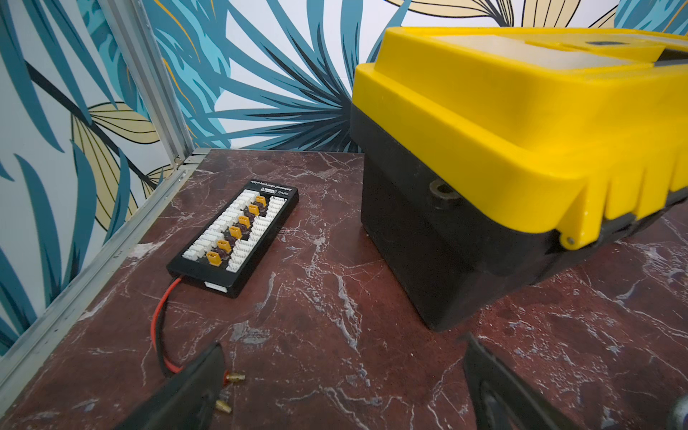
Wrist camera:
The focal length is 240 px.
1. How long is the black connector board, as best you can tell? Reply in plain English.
Measured along its longest side, the black connector board is about 141 mm.
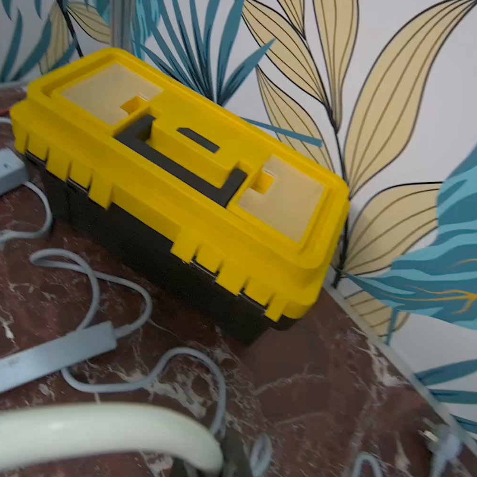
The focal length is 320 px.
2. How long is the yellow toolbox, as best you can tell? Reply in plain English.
Measured along its longest side, the yellow toolbox is about 339 mm.
